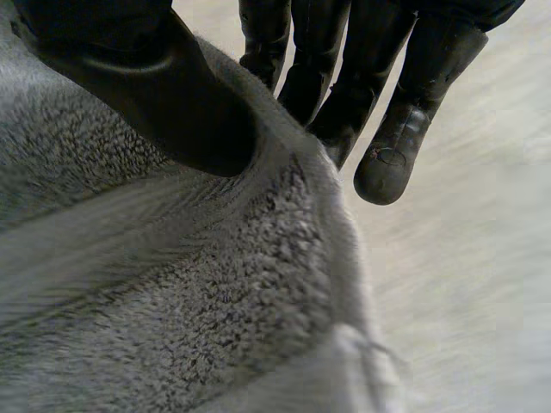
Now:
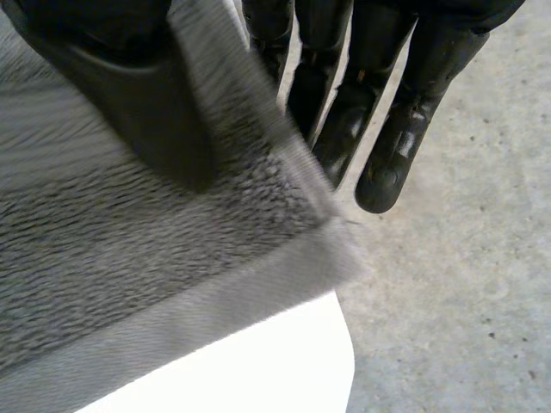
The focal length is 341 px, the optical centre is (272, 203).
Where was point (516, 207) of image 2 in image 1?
[393, 330]
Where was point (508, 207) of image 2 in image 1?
[387, 330]
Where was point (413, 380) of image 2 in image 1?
out of view
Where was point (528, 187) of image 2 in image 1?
[398, 312]
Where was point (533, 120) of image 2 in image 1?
[389, 259]
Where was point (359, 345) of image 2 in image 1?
out of view
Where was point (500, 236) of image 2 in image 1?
[386, 355]
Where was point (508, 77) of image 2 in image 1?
[365, 226]
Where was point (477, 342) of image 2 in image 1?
out of view
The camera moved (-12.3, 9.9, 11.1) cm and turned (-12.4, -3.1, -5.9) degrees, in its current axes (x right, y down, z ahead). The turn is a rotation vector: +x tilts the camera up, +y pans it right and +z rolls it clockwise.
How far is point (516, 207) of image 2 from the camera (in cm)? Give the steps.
In image 1: (393, 330)
Lens distortion: small
Corrected for the turn = (393, 330) rotated by (12.4, 3.1, 5.9) degrees = (397, 265)
Disparity in x = 397 - 516 = -119 px
Pixels from centre = 397 - 272 = 125 px
Depth = (focal length · move right - pixels from centre · move ahead) / disparity = (341 · (-12.3) - 125 · 11.1) / (-119) = (-4194.3 - 1387.5) / (-119) = -5581.8 / (-119) = 46.9 cm
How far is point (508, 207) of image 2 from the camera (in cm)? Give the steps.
In image 1: (387, 330)
Lens distortion: small
Corrected for the turn = (387, 330) rotated by (12.4, 3.1, 5.9) degrees = (391, 264)
Disparity in x = 391 - 508 = -117 px
Pixels from centre = 391 - 272 = 119 px
Depth = (focal length · move right - pixels from centre · move ahead) / disparity = (341 · (-12.3) - 119 · 11.1) / (-117) = (-4194.3 - 1320.9) / (-117) = -5515.2 / (-117) = 47.1 cm
